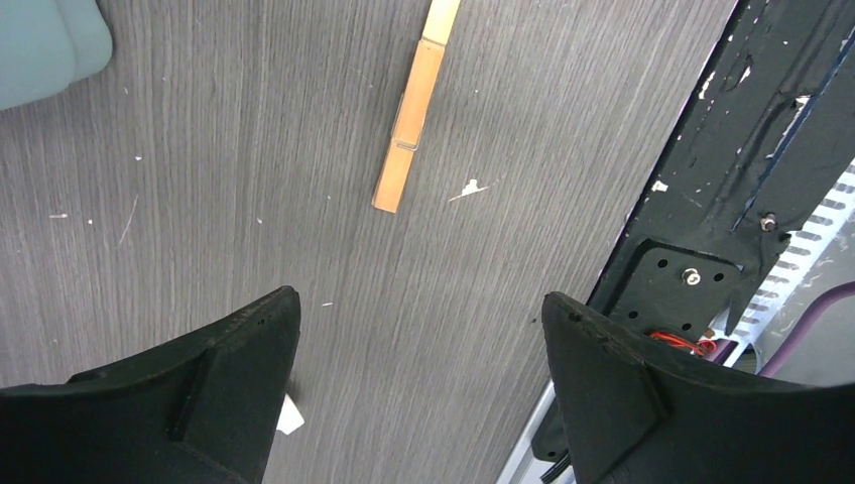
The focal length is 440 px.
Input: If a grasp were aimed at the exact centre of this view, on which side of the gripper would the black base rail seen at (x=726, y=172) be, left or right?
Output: Right
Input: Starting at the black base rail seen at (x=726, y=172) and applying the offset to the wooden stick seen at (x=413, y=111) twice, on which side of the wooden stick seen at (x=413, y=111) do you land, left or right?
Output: Left
